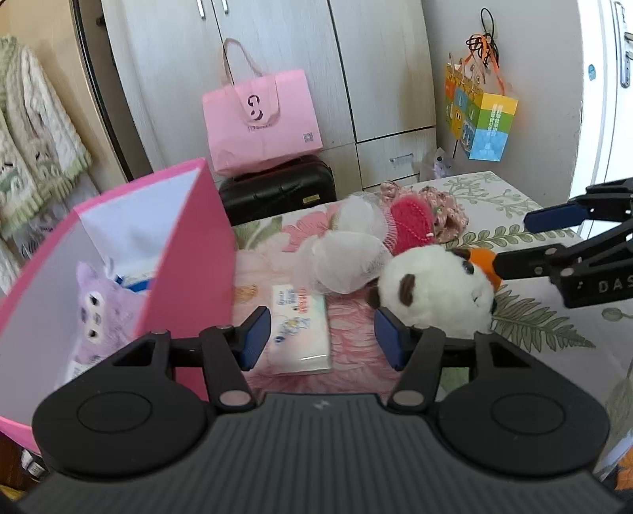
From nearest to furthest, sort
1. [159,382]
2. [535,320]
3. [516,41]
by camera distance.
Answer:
1. [159,382]
2. [535,320]
3. [516,41]

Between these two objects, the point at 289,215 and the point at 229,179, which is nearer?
the point at 289,215

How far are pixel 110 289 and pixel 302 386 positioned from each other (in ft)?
0.650

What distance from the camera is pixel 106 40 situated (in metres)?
0.740

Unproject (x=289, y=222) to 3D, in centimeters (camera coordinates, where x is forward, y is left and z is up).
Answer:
(36.8, 3.8, 2.7)

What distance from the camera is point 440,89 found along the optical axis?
3.024 ft

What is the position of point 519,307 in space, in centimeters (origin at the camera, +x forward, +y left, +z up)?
(20.2, -16.7, -5.3)

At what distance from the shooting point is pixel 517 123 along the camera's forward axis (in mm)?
600

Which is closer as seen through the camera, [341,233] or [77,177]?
[341,233]

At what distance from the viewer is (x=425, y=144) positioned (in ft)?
3.559

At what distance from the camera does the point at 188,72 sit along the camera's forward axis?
29.08 inches

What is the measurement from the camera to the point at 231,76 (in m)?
0.785

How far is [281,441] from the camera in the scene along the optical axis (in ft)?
0.159

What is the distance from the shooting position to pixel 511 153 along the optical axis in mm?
668

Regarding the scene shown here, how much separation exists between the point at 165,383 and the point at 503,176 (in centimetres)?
92.2

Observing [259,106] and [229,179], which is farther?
[229,179]

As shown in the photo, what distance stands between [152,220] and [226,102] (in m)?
0.593

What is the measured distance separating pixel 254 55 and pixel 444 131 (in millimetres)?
740

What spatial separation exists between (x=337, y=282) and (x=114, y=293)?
20.6 centimetres

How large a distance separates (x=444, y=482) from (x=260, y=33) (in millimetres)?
1000

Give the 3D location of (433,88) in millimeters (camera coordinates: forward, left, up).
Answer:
(954, -435, 597)

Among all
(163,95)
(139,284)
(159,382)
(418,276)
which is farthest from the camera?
(163,95)

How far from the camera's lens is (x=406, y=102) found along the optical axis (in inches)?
38.02
